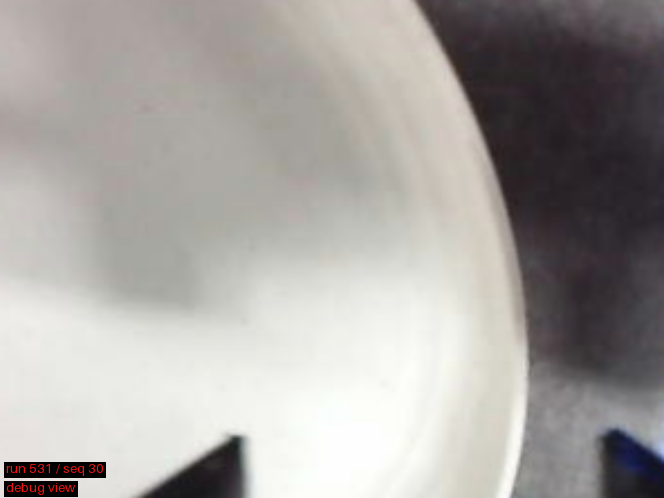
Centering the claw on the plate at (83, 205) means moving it 6.3 cm left and 2.8 cm up.
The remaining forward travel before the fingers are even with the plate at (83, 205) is 4.3 cm.
